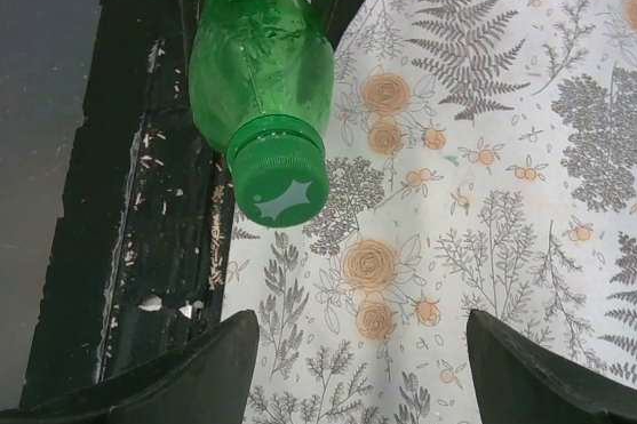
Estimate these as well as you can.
Operator: If the photo is cropped starting at the upper edge, would the green plastic screw cap seen at (276, 154) be removed before the green bottle seen at (260, 70)?
a: no
b: yes
Robot: a
Operator: Which of the green bottle seen at (260, 70) or the green plastic screw cap seen at (276, 154) sits with a smaller gap to the image's lower border?
a: the green plastic screw cap
b: the green bottle
Robot: a
